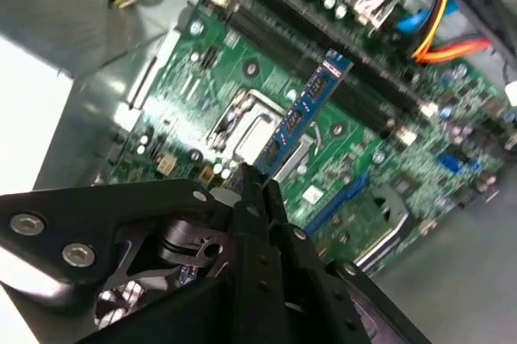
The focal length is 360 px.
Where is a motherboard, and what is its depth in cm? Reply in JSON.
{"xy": [404, 144], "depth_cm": 24.0}
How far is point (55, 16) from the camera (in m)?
0.142
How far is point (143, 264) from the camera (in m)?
0.109
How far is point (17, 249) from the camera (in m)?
0.068
